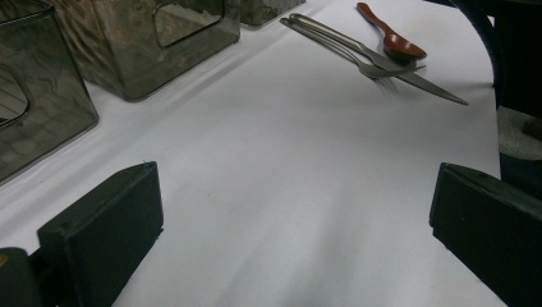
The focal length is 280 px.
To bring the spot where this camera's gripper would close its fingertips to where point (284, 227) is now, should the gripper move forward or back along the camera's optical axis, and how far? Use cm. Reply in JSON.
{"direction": "forward", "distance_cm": 4.2}

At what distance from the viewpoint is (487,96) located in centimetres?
27.5

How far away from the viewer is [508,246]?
0.206ft

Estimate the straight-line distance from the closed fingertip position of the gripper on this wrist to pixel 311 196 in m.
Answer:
0.06

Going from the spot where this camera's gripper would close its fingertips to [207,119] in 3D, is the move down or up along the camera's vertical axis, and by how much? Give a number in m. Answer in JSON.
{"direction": "up", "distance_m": 0.033}

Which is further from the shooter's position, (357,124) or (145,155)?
(357,124)

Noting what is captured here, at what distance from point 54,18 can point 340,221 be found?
0.631 feet

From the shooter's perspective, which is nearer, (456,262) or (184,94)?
(456,262)

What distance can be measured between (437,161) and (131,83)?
0.23 m

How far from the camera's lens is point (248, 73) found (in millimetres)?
260

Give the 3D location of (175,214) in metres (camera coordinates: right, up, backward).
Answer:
(-0.053, -0.034, -0.154)

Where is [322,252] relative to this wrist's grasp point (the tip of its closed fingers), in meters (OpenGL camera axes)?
(0.018, -0.045, -0.034)

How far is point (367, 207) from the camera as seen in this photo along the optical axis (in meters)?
0.17

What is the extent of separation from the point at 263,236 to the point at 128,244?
0.294 feet

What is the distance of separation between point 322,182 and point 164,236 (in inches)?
3.91

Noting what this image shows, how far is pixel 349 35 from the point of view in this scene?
1.120 feet

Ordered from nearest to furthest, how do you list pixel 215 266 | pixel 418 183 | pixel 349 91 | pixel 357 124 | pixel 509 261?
1. pixel 509 261
2. pixel 215 266
3. pixel 418 183
4. pixel 357 124
5. pixel 349 91

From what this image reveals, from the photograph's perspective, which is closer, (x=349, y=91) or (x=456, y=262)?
(x=456, y=262)

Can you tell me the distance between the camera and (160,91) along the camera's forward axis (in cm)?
22.8

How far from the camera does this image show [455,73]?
0.30 meters

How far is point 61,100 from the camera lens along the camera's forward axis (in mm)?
166

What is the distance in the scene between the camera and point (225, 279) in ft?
0.44

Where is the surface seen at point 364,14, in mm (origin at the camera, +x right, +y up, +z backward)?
(130, 192, -382)

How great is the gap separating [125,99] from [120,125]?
0.094 feet

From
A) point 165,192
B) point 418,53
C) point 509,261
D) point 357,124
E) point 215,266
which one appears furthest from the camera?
point 418,53

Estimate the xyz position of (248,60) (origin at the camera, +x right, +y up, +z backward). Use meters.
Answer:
(-0.022, 0.092, -0.276)

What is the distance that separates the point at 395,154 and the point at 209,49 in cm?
18.9
